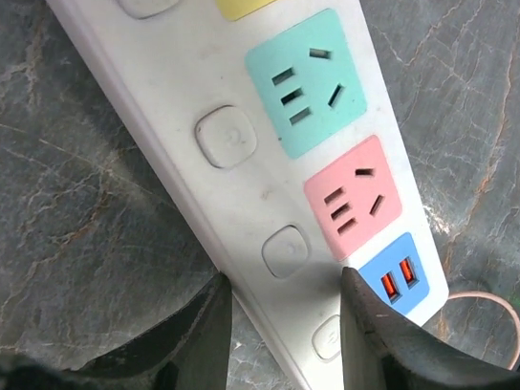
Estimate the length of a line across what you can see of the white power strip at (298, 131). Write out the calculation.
Actual size ≈ 7.8 cm
Opposite edges: (178, 208), (382, 79)
Size in the image = √((382 − 178)² + (208 − 79)²) = 241 px
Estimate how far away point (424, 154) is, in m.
0.202
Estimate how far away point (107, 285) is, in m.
0.139
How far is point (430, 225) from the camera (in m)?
0.214
